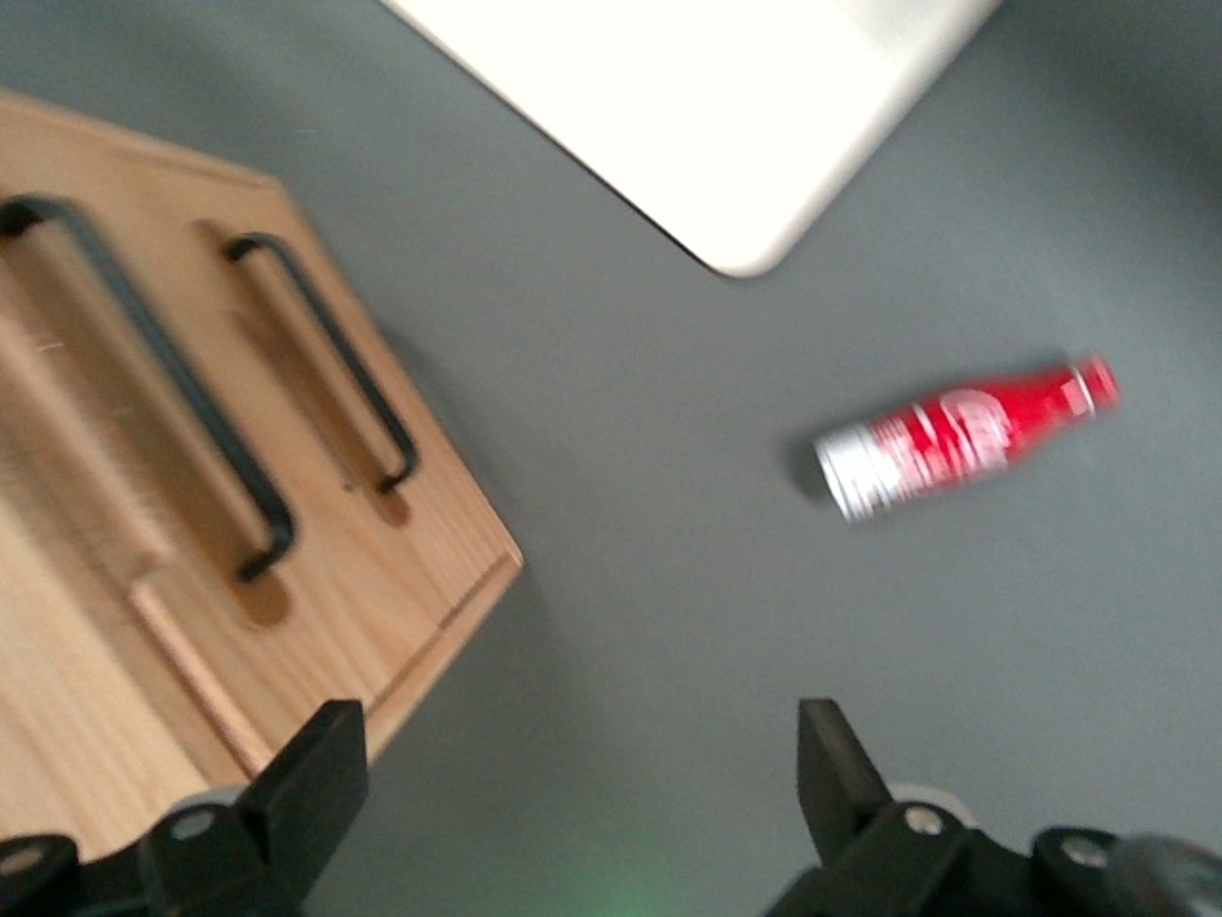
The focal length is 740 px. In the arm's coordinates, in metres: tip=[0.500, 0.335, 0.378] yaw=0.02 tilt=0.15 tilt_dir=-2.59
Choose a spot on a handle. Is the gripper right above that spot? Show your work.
Handle: pixel (23, 211)
Spot straight below the gripper: (677, 422)
Error right in the picture ≈ -0.231 m
Error up in the picture ≈ 0.125 m
Picture right, in the arm's axes = (cos(yaw), sin(yaw)) = (cos(0.02), sin(0.02)) = (1.000, 0.020)
Picture up, in the arm's axes = (-sin(yaw), cos(yaw)) = (-0.020, 1.000)
Move = error right · picture right + error up · picture up = -0.231 · (1.000, 0.020) + 0.125 · (-0.020, 1.000) = (-0.234, 0.120) m
Target = tip + move = (0.500, 0.335) + (-0.234, 0.120) = (0.266, 0.455) m
Distance to move = √((-0.234)² + 0.120²) = 0.263 m
Lined up (within 0.02 m)? 0.263 ≥ 0.02, so no
